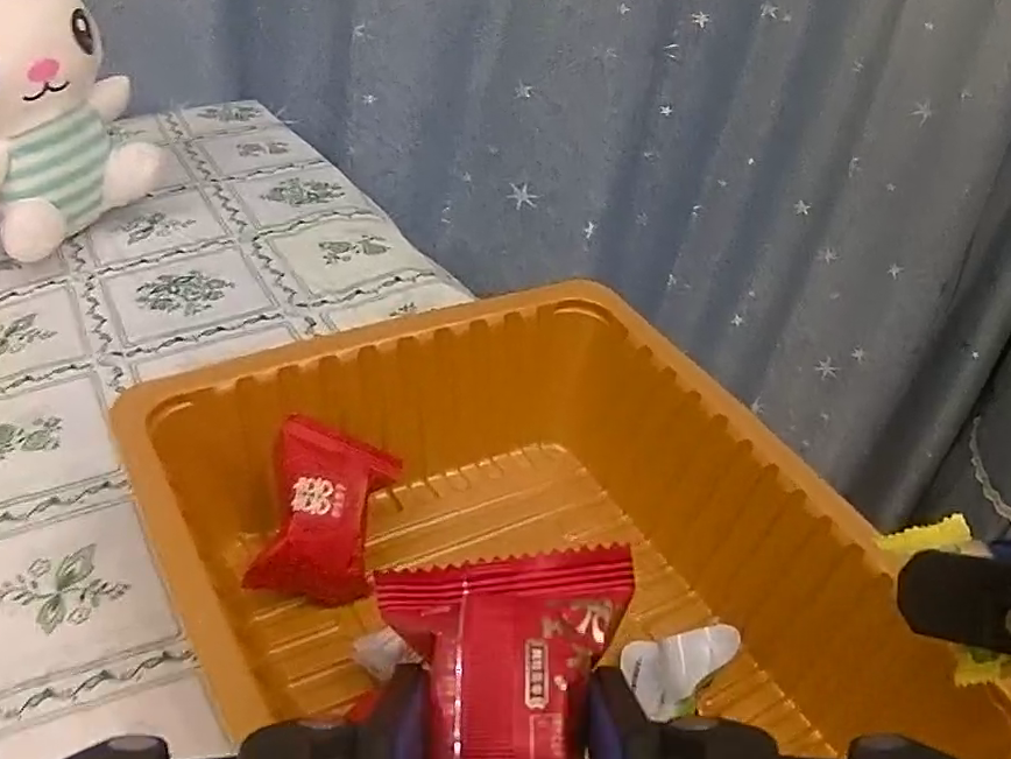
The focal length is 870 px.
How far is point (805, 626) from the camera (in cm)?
29.9
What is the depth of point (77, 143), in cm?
43.0
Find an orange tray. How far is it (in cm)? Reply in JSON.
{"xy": [539, 417], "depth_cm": 38.3}
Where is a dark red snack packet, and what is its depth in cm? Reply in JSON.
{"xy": [326, 470], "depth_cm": 30.5}
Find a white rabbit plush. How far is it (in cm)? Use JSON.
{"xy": [9, 86], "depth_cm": 38.0}
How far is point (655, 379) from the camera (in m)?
0.35
